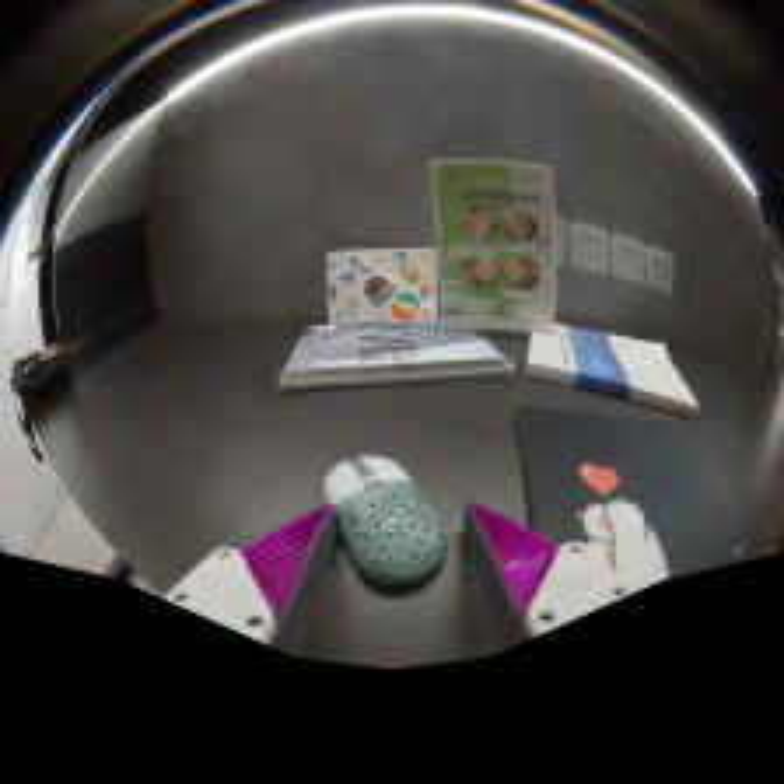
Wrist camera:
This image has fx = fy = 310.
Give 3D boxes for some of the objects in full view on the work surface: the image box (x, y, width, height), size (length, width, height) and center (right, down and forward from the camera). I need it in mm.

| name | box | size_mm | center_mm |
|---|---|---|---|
| green computer mouse | [326, 455, 122, 129] | [82, 49, 44] | [-6, 80, 168] |

